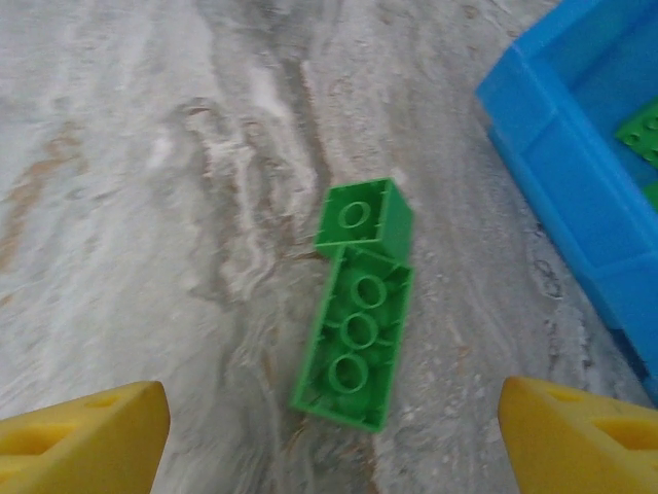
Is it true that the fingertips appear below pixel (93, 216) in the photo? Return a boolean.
true
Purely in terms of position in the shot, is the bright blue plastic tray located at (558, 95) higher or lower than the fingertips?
higher
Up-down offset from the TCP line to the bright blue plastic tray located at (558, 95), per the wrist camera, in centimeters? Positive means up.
+5.8
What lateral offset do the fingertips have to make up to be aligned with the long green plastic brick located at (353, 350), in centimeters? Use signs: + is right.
+0.8
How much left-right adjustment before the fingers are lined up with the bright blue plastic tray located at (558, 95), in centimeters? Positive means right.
+10.1
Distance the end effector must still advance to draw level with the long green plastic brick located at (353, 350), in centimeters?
4.9
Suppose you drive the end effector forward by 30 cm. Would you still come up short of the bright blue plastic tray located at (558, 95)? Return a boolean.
false
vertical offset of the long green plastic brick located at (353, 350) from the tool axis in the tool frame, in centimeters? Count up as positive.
-2.6
